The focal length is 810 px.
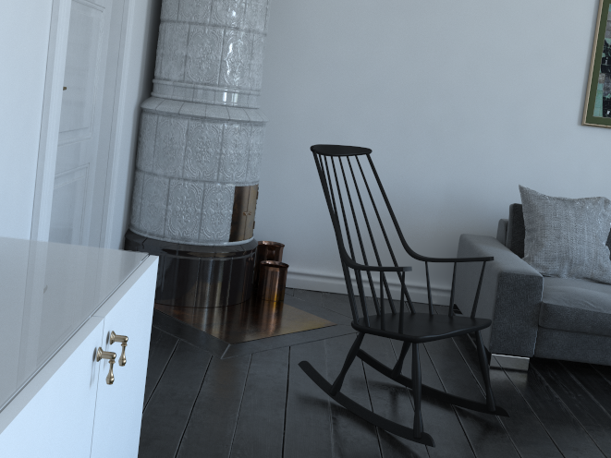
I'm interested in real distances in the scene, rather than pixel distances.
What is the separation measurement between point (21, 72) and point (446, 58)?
9.65ft

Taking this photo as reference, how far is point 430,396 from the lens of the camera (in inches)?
139

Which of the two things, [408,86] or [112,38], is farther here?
[408,86]

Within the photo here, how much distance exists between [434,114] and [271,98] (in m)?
1.01

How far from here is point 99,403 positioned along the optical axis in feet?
5.67

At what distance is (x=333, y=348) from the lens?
4019 mm

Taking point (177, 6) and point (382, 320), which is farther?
point (177, 6)

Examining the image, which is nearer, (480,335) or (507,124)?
(480,335)

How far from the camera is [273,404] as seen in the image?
324 centimetres

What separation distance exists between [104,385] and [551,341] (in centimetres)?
274

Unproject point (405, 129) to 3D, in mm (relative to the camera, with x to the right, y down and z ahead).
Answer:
(612, -609, 4945)

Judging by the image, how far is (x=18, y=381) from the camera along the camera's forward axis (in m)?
8.25

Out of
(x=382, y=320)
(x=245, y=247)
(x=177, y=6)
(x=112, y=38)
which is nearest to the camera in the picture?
(x=382, y=320)

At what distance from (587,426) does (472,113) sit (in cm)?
215

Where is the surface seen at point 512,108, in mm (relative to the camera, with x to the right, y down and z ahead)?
(1269, -738, 4919)

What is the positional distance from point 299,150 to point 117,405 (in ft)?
10.4

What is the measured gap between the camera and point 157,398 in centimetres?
318

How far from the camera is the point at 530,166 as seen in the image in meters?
4.98

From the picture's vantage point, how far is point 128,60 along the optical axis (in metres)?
3.92

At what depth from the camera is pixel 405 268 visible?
2.95m

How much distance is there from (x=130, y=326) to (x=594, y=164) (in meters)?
3.78

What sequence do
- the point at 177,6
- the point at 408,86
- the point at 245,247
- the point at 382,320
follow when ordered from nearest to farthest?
the point at 382,320 < the point at 177,6 < the point at 245,247 < the point at 408,86

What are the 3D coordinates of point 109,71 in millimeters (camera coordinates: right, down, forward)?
(-932, -749, 3834)
